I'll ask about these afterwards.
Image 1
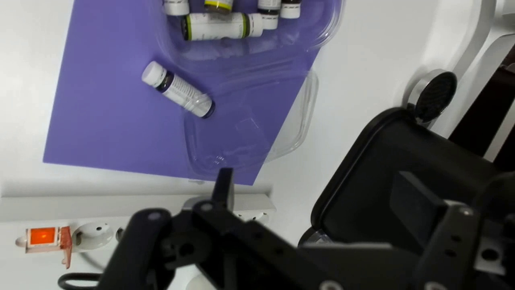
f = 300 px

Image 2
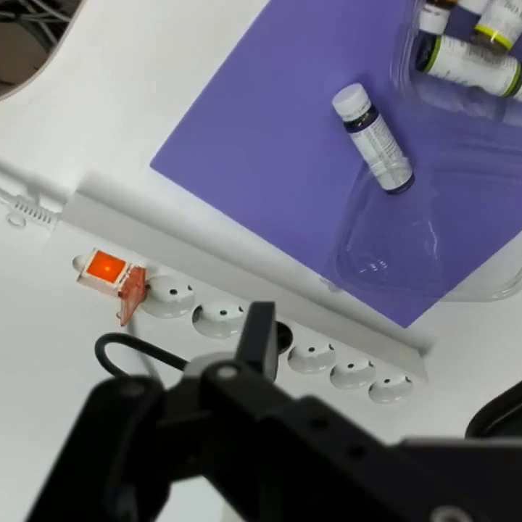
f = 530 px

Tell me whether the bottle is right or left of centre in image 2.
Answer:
right
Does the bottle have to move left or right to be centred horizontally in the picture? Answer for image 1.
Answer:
right
